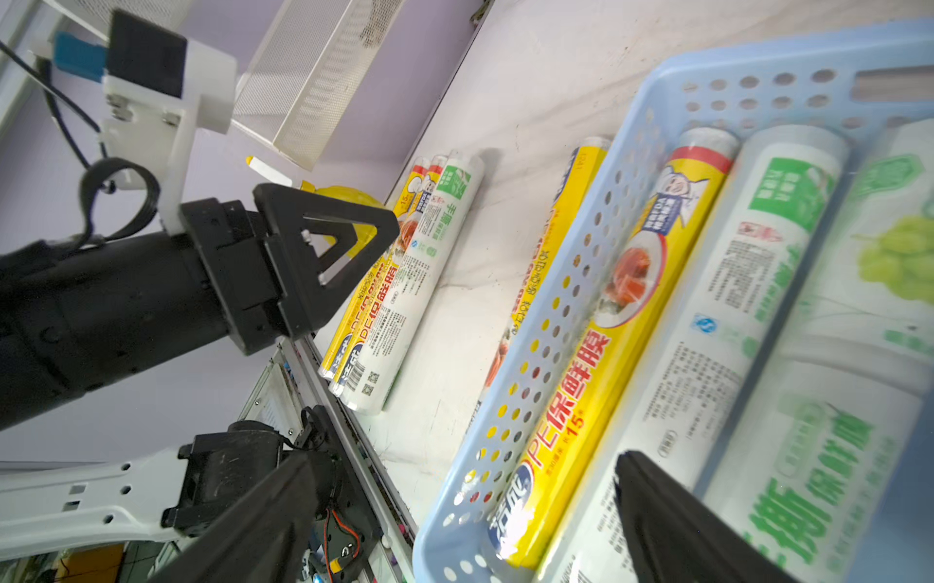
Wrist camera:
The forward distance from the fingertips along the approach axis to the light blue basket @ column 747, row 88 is 15.7 cm.
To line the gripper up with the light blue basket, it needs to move 16.5 cm right.
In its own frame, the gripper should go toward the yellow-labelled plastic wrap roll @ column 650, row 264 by 12.1 cm right and 0.4 cm up.
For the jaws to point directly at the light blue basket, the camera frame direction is up.
